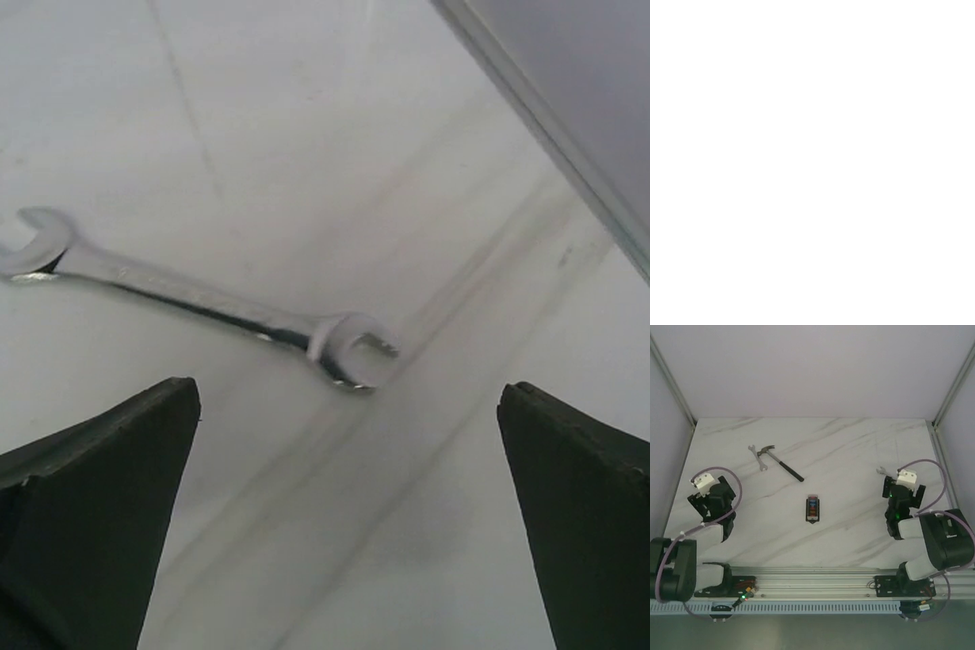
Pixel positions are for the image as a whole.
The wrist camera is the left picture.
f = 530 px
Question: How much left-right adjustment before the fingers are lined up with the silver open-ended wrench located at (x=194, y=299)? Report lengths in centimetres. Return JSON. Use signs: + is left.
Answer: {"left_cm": 6.3}

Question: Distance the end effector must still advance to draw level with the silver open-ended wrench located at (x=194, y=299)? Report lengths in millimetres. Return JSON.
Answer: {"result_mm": 69}

